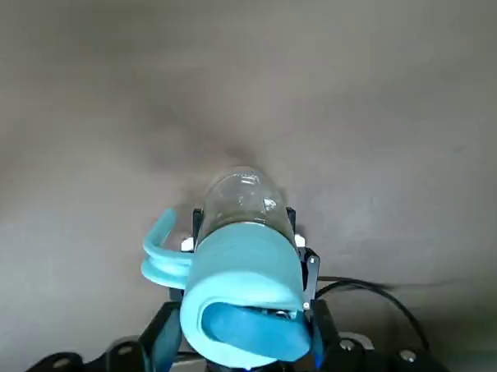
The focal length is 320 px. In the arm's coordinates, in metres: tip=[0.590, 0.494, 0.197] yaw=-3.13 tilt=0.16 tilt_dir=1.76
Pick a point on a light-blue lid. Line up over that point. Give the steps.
Light-blue lid: pixel (241, 280)
Spot straight below the gripper: (246, 309)
Error right in the picture ≈ -0.001 m
Error up in the picture ≈ 0.025 m
Picture right, in the arm's axes = (cos(yaw), sin(yaw)) = (cos(-3.13), sin(-3.13)) = (-1.000, -0.012)
Picture up, in the arm's axes = (-sin(yaw), cos(yaw)) = (0.012, -1.000)
Move = error right × picture right + error up × picture up = -0.001 × (-1.000, -0.012) + 0.025 × (0.012, -1.000) = (0.001, -0.025) m
New position = tip + move = (0.590, 0.494) + (0.001, -0.025) = (0.591, 0.469) m
Length of the move = √(0.001² + (-0.025)²) = 0.025 m
Lined up to begin with (within 0.02 m)? 0.025 ≥ 0.02, so no
